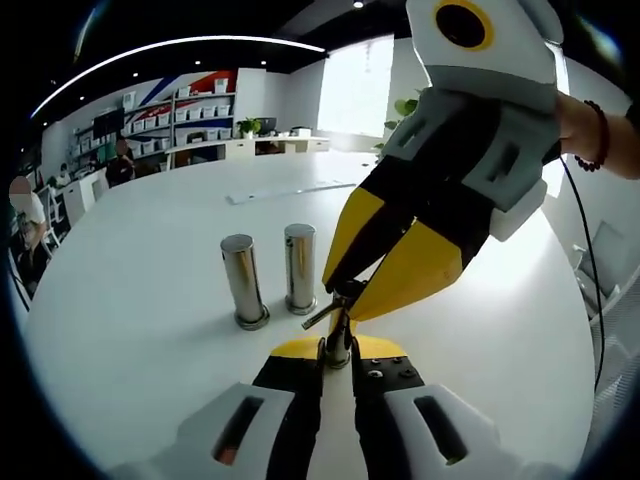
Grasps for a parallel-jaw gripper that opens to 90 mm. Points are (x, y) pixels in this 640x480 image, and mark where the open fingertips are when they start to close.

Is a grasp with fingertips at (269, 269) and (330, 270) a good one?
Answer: Yes

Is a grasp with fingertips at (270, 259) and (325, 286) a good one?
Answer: Yes

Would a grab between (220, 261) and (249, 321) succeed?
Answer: Yes

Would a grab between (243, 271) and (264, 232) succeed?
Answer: No

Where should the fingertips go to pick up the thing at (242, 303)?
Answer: [[214, 278], [276, 276]]

